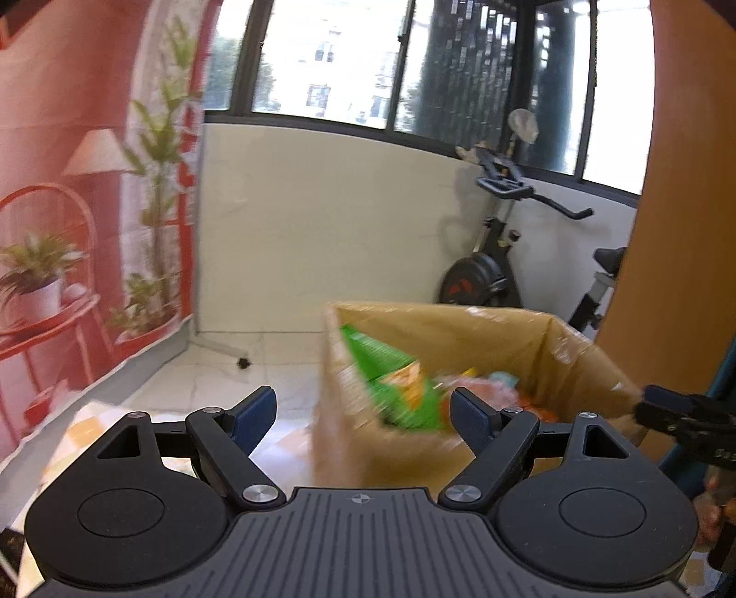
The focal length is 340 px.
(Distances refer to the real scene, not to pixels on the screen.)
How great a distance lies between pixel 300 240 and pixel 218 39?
3.670 ft

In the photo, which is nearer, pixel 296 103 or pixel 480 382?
pixel 480 382

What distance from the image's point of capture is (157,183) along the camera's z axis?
91.7 cm

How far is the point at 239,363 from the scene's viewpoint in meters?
1.36

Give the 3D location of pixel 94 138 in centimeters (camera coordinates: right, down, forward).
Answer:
(-70.0, -45.6, 59.7)

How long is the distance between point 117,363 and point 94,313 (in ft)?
0.68

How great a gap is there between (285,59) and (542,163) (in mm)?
1413

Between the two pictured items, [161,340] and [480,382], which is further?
[161,340]

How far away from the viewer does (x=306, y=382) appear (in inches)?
53.47

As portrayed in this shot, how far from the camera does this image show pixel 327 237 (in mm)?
1559

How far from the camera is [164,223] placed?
39.72 inches

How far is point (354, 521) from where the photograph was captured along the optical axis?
0.172 ft

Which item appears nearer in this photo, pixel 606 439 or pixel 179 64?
pixel 606 439

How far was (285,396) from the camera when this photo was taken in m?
1.25

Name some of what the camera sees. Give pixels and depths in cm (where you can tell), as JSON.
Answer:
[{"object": "checked cloth", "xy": [92, 428], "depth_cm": 34.7}, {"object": "brown cardboard box", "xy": [459, 331], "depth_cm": 36.4}, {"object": "green bag", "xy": [389, 368], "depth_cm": 27.4}, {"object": "wooden panel", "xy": [680, 230]}]

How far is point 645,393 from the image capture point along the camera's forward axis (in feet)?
0.79

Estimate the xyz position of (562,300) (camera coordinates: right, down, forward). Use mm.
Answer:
(843, -51, 1269)

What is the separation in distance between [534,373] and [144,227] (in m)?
1.11
